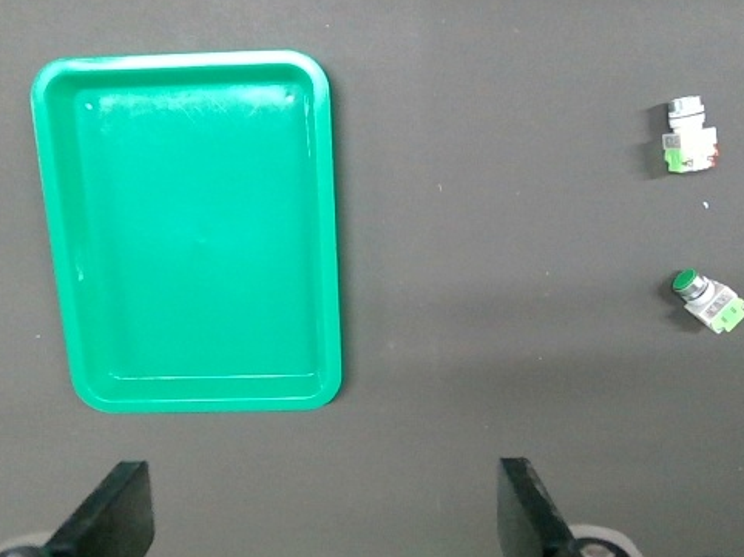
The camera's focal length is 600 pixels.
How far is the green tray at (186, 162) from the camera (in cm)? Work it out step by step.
Physical size: about 33.2 cm
Edge pixels: (178, 54), (194, 410)
Size in the image = sqrt((194 - 178)^2 + (410 - 54)^2) = 356 px
Distance = focal length * physical size / size in the image = 600 * 33.2 / 356 = 56.0 cm
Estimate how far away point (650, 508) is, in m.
0.625
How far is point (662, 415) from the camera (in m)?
0.602
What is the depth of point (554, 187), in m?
0.555
